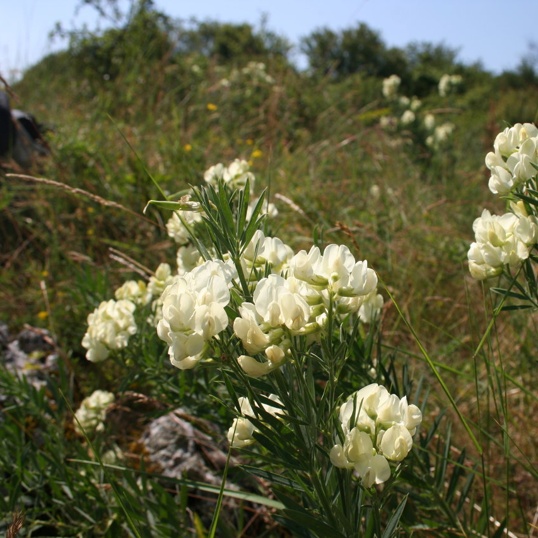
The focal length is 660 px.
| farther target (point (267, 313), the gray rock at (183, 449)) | The gray rock at (183, 449). |
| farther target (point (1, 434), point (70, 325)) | Point (70, 325). |
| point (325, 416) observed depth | 37 centimeters. |
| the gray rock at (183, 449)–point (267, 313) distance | 49 centimeters. |
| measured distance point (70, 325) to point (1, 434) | 38 centimeters. |
